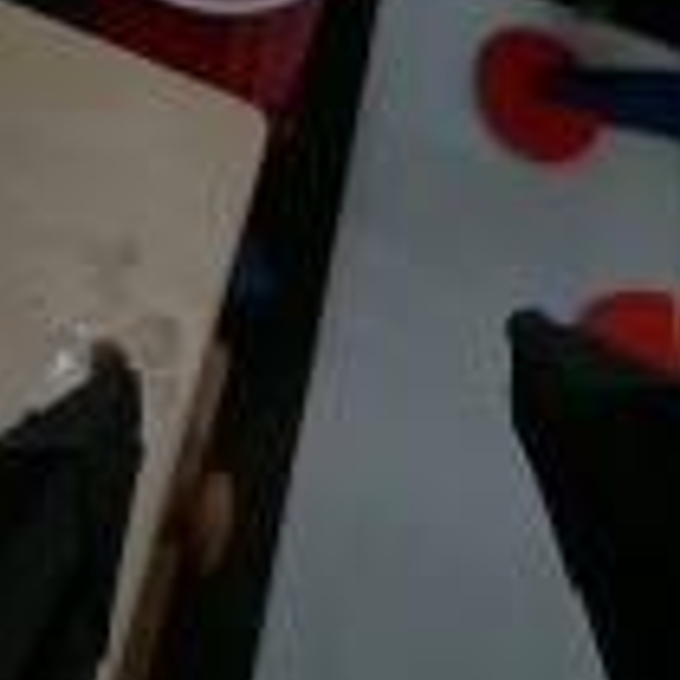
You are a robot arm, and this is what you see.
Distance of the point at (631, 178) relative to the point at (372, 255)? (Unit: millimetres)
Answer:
The distance is about 123 mm.
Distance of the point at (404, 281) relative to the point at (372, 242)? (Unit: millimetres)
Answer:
The distance is about 18 mm.
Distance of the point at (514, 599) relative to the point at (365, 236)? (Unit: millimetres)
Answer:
The distance is about 120 mm.
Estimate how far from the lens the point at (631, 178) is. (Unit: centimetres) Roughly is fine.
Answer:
Close to 44 cm.
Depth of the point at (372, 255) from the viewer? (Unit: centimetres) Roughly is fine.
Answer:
About 40 cm.
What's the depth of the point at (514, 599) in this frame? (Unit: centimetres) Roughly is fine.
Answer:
About 35 cm.
